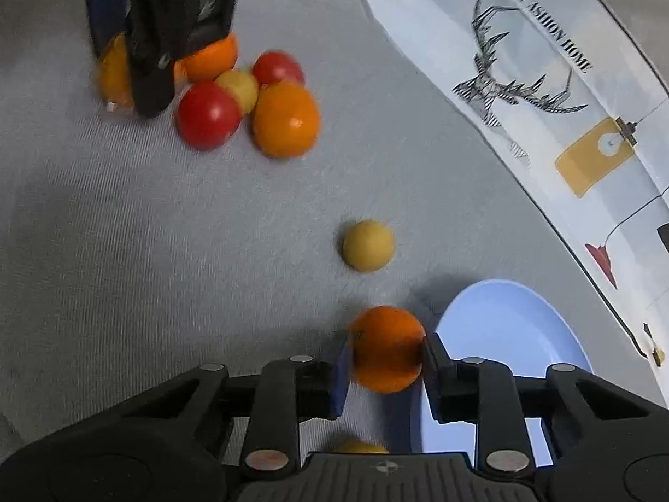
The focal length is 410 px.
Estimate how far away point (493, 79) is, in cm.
46.8
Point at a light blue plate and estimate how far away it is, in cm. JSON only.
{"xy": [496, 319], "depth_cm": 25.1}
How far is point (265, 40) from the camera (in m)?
0.241
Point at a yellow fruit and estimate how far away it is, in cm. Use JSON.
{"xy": [369, 243], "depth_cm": 20.2}
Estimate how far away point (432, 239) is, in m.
0.264
